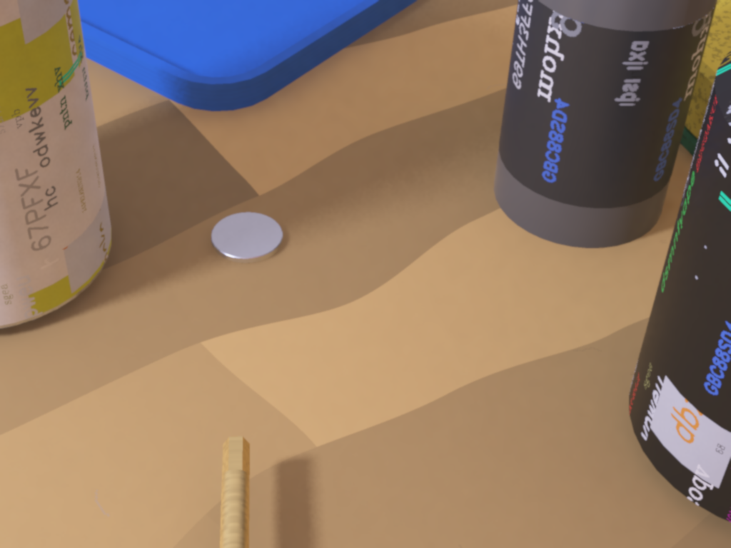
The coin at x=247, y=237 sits 13.2 inches from the camera.
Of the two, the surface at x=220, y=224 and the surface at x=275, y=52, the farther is the surface at x=275, y=52.
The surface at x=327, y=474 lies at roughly 10.9 inches from the camera.
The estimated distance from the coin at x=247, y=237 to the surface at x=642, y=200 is 4.4 inches.
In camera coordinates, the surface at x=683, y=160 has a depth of 14.7 inches.
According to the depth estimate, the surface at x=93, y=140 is 11.8 inches from the camera.
